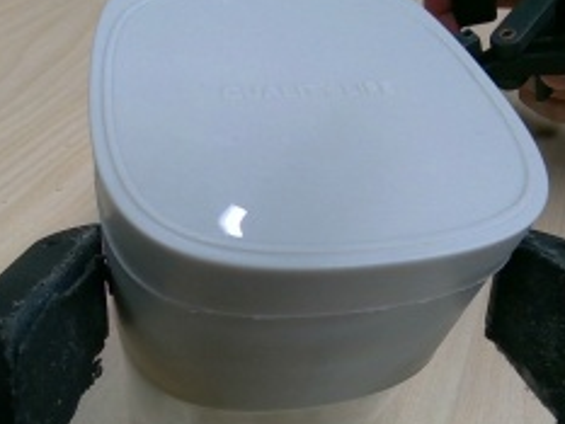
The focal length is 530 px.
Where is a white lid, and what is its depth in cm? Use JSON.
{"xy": [318, 161], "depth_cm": 7.4}
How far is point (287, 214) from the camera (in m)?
0.07
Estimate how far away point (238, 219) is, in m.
0.07
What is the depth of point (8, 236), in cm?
20.4
